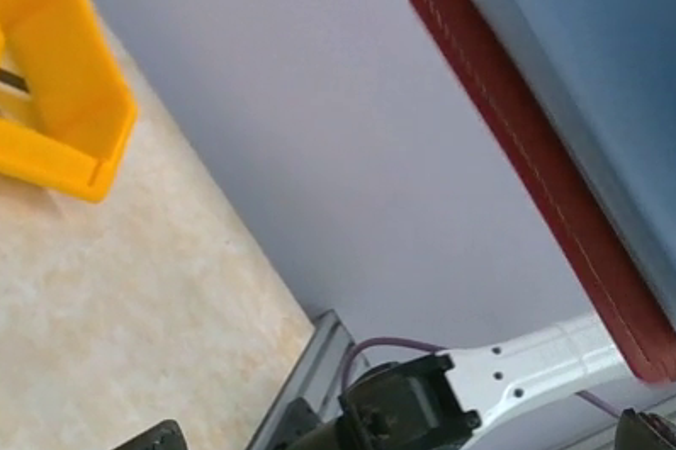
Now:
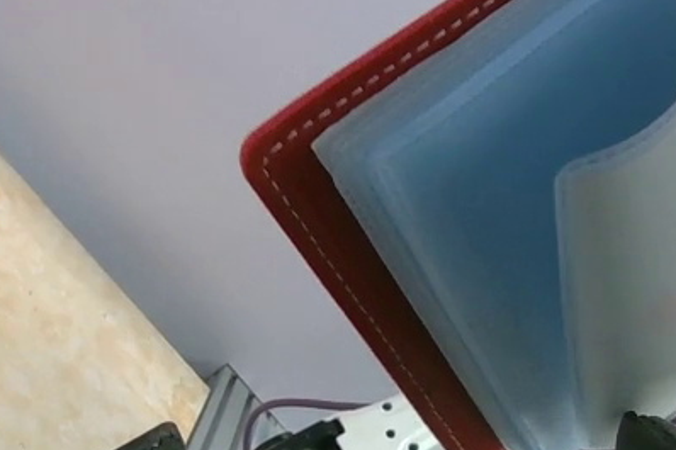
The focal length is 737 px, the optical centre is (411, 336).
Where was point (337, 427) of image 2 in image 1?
[447, 361]
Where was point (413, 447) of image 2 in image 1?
[518, 392]
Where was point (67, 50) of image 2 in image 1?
out of view
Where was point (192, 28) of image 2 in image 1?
out of view
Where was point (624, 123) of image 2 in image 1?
moved
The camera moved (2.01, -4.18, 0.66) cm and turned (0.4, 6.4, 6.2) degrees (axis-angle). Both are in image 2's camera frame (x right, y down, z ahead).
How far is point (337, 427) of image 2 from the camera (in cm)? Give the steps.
In image 1: (447, 361)
Lens distortion: small
Corrected for the turn = (447, 361) rotated by (-0.4, -6.4, -6.2) degrees = (368, 367)
Shift in y = 367 - 427 = -60 px
Pixels from centre = 367 - 336 = 31 px
Depth = (focal length * move down - pixels from centre * move ahead) / shift = (737 * (-4.18) - 31 * 0.66) / (-60) = (-3080.66 - 20.46) / (-60) = -3101.12 / (-60) = 51.7 cm
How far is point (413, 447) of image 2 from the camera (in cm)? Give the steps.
In image 1: (518, 392)
Lens distortion: small
Corrected for the turn = (518, 392) rotated by (-0.4, -6.4, -6.2) degrees = (441, 389)
Shift in y = 389 - 447 = -58 px
Pixels from centre = 389 - 336 = 53 px
Depth = (focal length * move down - pixels from centre * move ahead) / shift = (737 * (-4.18) - 53 * 0.66) / (-58) = (-3080.66 - 34.98) / (-58) = -3115.64 / (-58) = 53.7 cm
